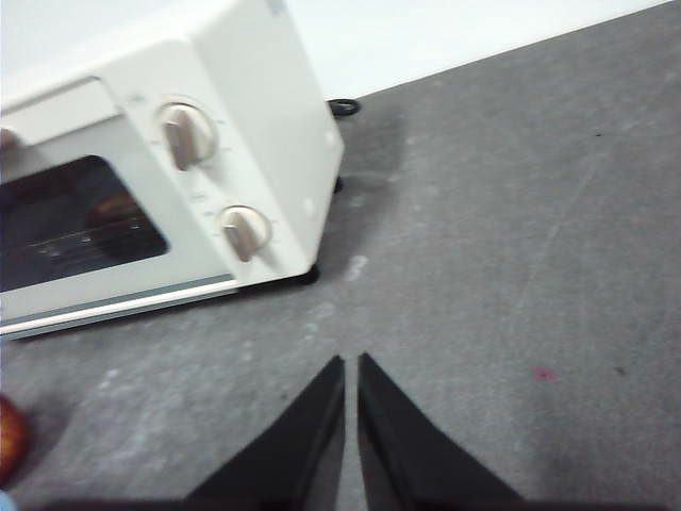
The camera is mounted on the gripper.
From this vantage point, how far off is the surface at (143, 80)?
=> The surface at (143, 80) sits about 27.7 centimetres away.
Is the surface at (228, 282) at less than 20 centimetres from the camera?
=> Nope
Check: the surface at (553, 346) nearer than 10 centimetres to camera?
=> Nope
Who's closer to the camera, the surface at (559, 464) or the surface at (516, 197)?
=> The nearer one is the surface at (559, 464).
Less than 80 centimetres between the lens and the surface at (36, 303)?
=> Yep
